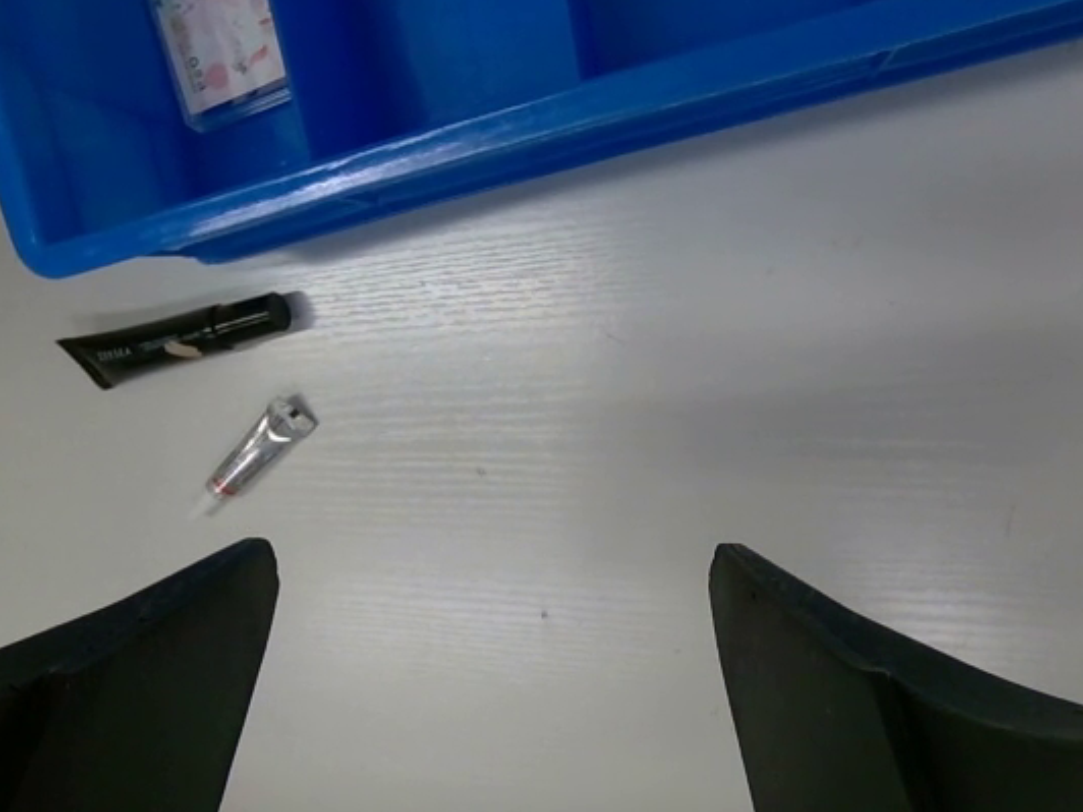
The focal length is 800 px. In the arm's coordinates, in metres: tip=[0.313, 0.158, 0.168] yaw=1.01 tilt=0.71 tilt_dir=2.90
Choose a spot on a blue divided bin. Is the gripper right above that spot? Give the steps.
Blue divided bin: at (442, 84)
Spot straight below the gripper: (614, 426)
Offset right in the picture ≈ -0.062 m
Offset up in the picture ≈ 0.119 m
Picture right, in the arm's axes = (cos(yaw), sin(yaw)) = (cos(1.01), sin(1.01)) = (0.532, 0.847)
Picture up, in the arm's axes = (-sin(yaw), cos(yaw)) = (-0.847, 0.532)
Move = offset right × picture right + offset up × picture up = -0.062 × (0.532, 0.847) + 0.119 × (-0.847, 0.532) = (-0.134, 0.011) m
Goal = tip + move = (0.313, 0.158) + (-0.134, 0.011) = (0.179, 0.169) m
Length of the move = √((-0.134)² + 0.011²) = 0.134 m
Lined up (within 0.02 m)? 0.134 ≥ 0.02, so no
